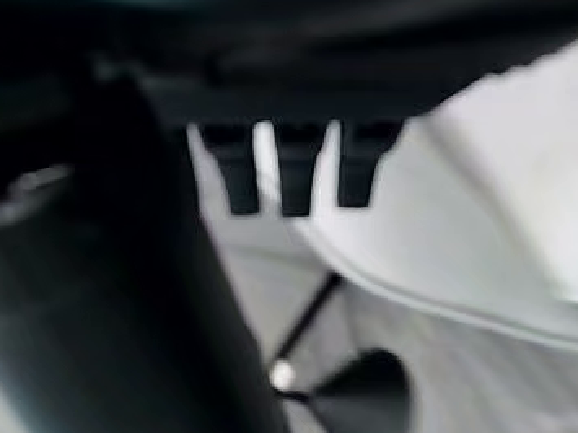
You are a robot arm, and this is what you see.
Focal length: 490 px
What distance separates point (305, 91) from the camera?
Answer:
About 6.7 centimetres.
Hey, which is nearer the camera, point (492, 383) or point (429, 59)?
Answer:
Point (429, 59) is nearer the lens.
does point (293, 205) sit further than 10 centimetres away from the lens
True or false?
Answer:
True
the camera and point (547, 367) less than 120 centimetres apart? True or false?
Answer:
True
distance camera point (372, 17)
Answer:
It's about 5.4 centimetres away.
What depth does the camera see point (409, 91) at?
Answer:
Around 6.8 centimetres.
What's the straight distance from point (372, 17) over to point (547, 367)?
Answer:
79.7 centimetres or so.
